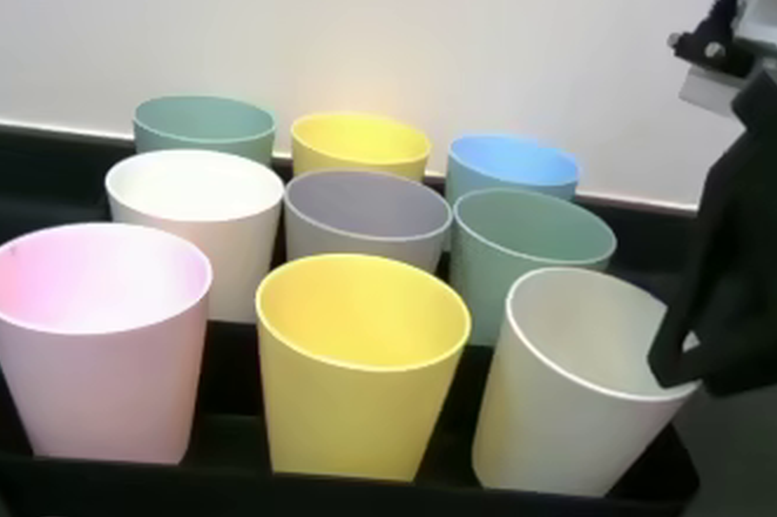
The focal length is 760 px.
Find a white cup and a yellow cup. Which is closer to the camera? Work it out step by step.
White cup: pixel (578, 407), depth ~ 25.4 cm
Yellow cup: pixel (365, 323), depth ~ 29.9 cm
Comparison: 25.4 < 29.9
Answer: white cup
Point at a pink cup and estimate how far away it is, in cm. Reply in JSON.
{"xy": [92, 287], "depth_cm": 28.3}
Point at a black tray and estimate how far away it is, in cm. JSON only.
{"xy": [214, 499], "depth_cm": 26.0}
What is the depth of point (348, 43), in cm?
44.8
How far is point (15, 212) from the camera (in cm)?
48.2
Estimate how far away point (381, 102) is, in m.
0.467
